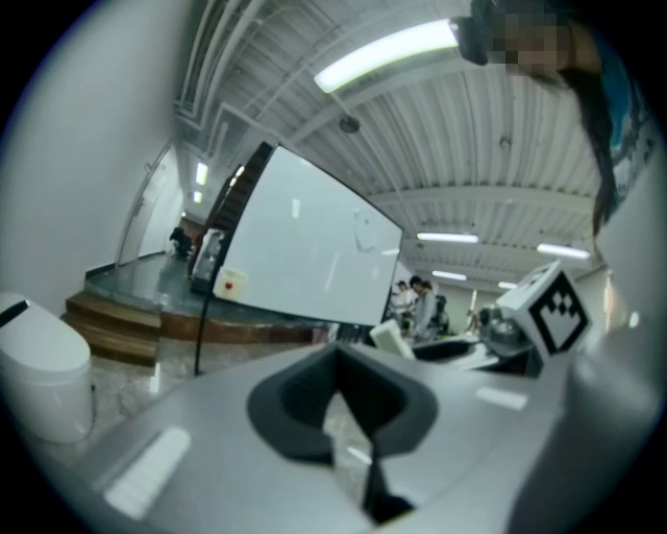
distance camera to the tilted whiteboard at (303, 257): 0.87 m
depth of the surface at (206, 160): 2.23 m
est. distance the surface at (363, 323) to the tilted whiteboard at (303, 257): 0.69 m
